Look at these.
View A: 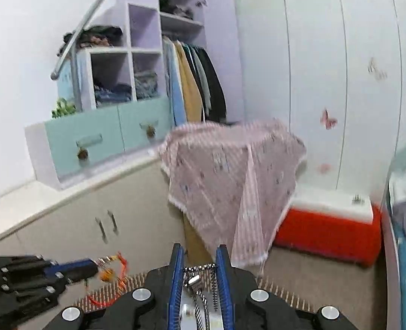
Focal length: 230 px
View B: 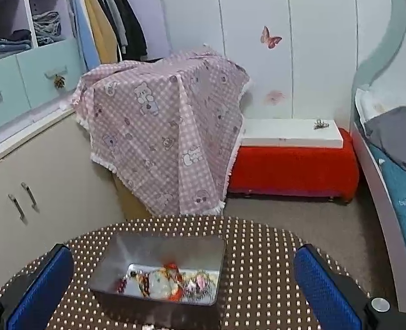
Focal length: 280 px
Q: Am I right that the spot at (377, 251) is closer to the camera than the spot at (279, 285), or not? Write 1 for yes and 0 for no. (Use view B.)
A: 0
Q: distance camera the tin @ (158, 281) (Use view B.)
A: Estimated at 1.1 ft.
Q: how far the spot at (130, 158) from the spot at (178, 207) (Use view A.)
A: Roughly 1.2 ft in a straight line.
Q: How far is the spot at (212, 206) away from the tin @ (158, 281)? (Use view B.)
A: Roughly 2.4 ft in a straight line.
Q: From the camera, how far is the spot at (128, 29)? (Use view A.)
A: Somewhere near 3.3 ft.
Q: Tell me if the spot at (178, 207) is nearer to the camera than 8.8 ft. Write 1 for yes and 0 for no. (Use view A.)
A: 1
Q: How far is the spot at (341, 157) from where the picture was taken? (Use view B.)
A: About 4.2 ft.
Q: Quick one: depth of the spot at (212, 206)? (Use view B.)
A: 3.5 ft, roughly.
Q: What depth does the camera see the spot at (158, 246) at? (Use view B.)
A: It's about 1.1 ft away.
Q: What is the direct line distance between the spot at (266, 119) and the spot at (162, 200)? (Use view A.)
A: I get 3.1 ft.
